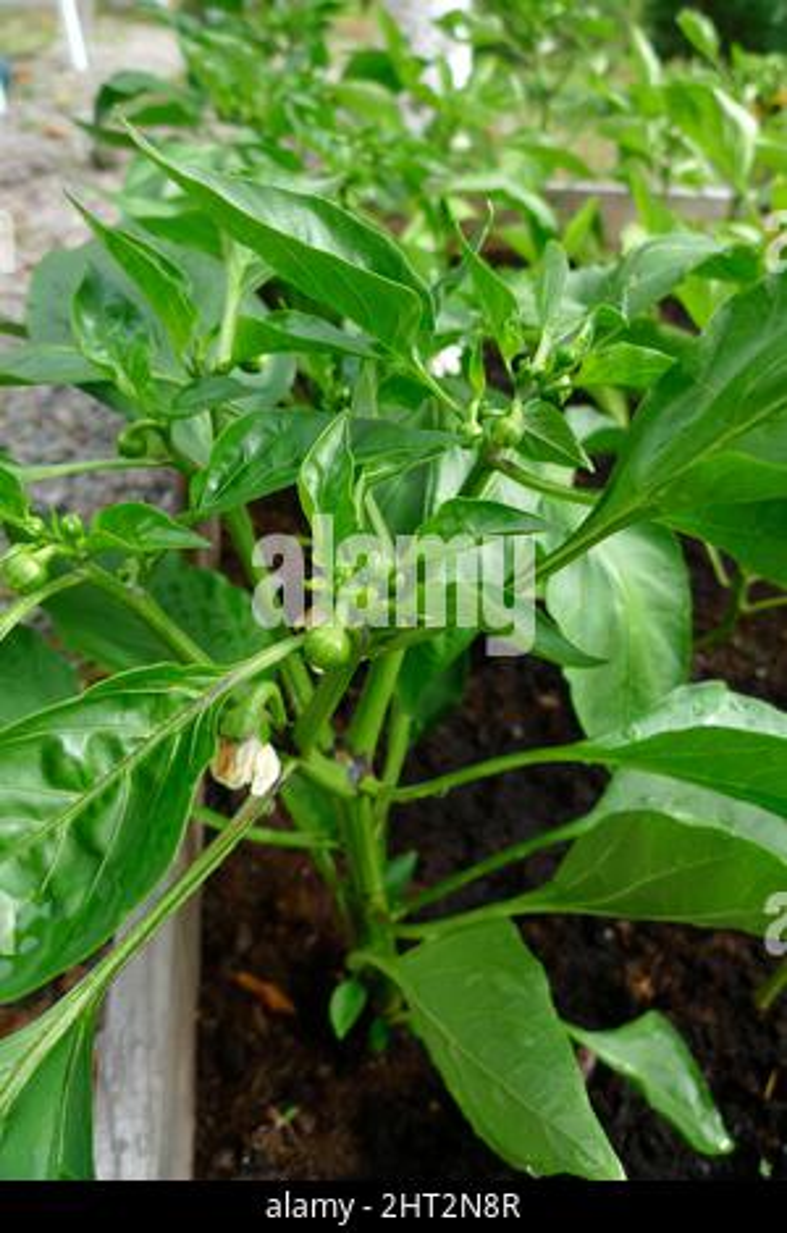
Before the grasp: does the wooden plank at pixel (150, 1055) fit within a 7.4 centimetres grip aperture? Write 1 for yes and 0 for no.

1

